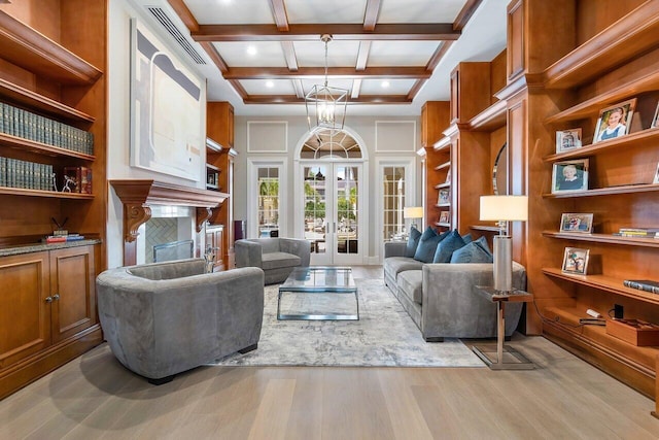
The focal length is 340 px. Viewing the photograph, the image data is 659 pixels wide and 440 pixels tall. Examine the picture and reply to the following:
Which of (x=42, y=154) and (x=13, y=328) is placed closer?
(x=13, y=328)

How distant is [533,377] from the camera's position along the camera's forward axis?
2443mm

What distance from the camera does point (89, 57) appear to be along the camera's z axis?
3072mm

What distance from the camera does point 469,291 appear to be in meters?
3.02

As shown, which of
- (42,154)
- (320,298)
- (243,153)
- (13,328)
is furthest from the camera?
(243,153)

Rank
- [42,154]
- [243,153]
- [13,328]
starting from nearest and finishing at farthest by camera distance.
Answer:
1. [13,328]
2. [42,154]
3. [243,153]

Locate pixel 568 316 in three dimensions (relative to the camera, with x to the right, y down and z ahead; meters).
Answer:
(2.06, 0.83, 2.96)

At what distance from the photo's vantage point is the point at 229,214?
6.77 metres

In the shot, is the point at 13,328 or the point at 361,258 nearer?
the point at 13,328

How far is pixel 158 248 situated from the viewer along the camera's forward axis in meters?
4.24

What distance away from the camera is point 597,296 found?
299 centimetres

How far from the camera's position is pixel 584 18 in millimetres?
3057

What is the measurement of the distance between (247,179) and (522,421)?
6.55 metres

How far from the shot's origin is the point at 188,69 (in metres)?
4.83

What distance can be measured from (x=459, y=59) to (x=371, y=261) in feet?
14.0

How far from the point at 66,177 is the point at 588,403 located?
424cm

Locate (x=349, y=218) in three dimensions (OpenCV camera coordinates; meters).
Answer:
(0.44, -0.02, 7.58)

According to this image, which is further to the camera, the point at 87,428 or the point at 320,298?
the point at 320,298

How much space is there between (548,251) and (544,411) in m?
1.62

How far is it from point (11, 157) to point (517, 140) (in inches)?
172

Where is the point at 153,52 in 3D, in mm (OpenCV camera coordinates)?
(-1956, -1870, 3834)

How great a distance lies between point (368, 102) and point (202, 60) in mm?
3121

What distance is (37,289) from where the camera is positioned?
2457 mm
